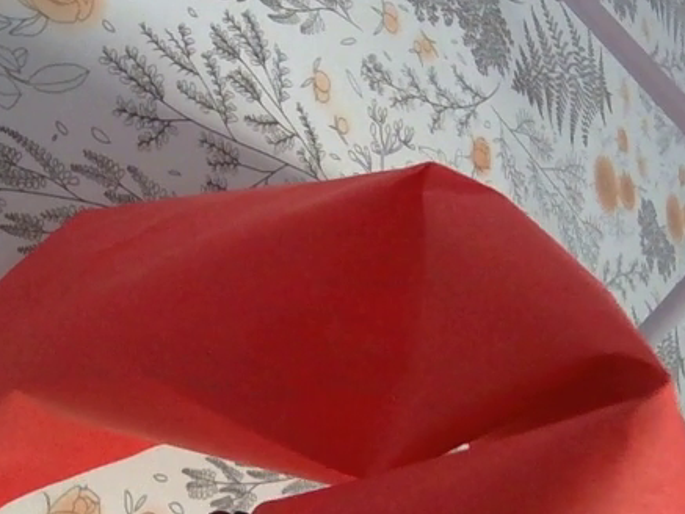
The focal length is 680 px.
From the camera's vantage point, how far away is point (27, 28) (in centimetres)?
19.1

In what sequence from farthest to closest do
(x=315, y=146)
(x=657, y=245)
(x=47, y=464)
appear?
(x=657, y=245), (x=315, y=146), (x=47, y=464)

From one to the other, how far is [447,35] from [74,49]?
227 mm

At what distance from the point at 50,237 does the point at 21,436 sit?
65mm

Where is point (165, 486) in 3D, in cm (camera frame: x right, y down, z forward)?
(-5.6, 7.3, 20.6)

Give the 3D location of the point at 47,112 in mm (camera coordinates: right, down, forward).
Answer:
(-87, -43, 193)

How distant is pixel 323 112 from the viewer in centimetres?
29.0

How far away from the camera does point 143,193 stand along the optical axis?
0.21 meters

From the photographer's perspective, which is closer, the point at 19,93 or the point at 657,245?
the point at 19,93

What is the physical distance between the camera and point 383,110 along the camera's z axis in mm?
323

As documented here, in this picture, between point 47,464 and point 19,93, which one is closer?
point 47,464

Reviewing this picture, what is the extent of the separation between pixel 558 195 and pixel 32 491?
37.5cm

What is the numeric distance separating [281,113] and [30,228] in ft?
0.39

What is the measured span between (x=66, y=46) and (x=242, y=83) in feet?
0.23

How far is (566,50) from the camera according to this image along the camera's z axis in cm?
49.6

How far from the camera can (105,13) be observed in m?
0.21

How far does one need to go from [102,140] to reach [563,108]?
35.4 cm

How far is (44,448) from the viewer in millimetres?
149

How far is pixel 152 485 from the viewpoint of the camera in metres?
0.20

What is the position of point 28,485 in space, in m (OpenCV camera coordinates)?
(-0.083, 0.060, 0.166)

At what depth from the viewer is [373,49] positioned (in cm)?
32.4

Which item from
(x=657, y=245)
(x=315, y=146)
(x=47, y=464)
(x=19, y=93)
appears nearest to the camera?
(x=47, y=464)

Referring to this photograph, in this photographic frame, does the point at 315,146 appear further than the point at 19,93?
Yes
